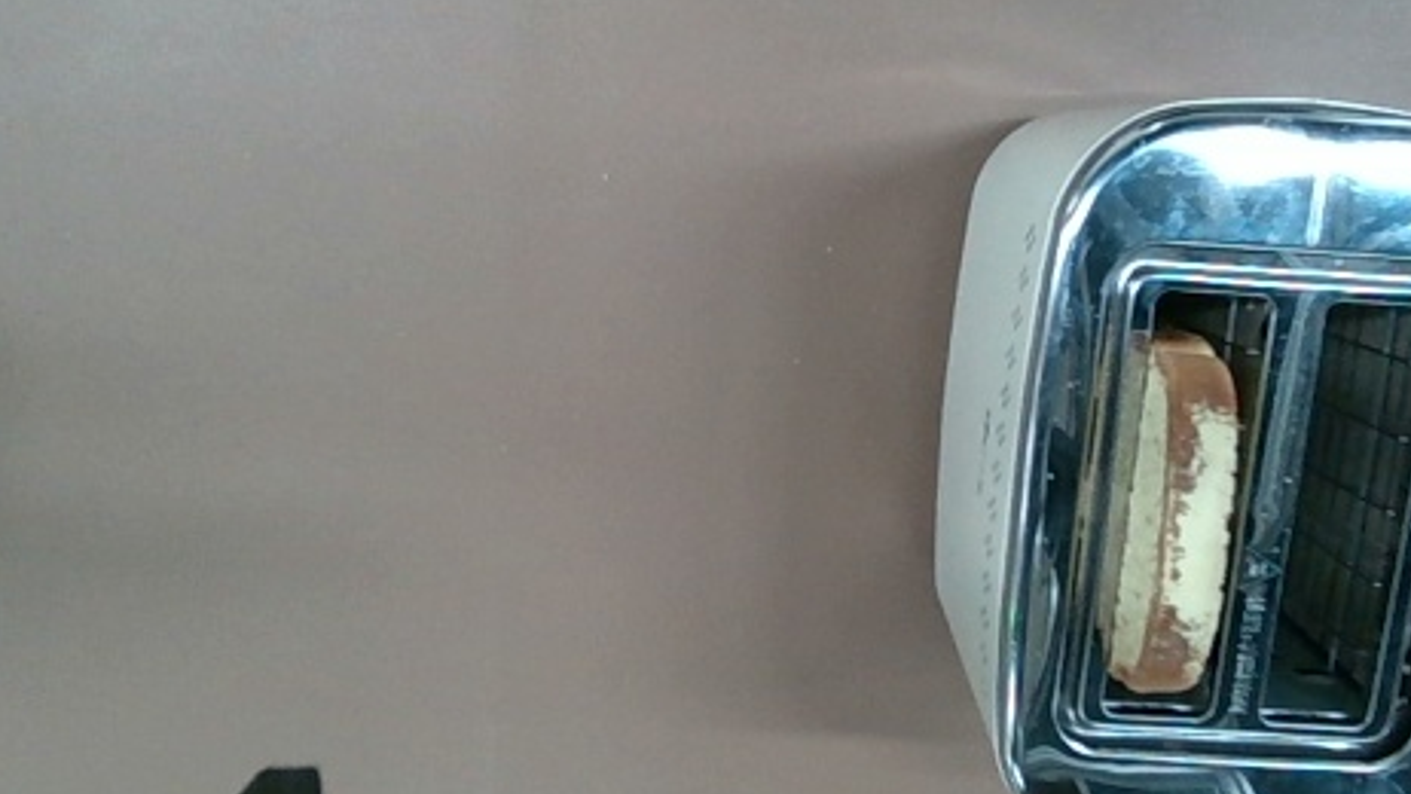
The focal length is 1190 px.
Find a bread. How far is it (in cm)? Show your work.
Location: (1165, 587)
Opposite edges: (1153, 690), (1190, 335)
Apparent size = √((1190 - 1153)² + (690 - 335)²) = 357 px
Physical size ≈ 10.3 cm
Depth = focal length × physical size / apparent size = 1190 × 10.3 / 357 = 34.3 cm
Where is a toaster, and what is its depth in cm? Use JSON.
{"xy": [1342, 251], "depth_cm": 34.9}
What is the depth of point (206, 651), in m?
0.565
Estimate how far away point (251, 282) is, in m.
0.531
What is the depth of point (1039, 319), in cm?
36.0
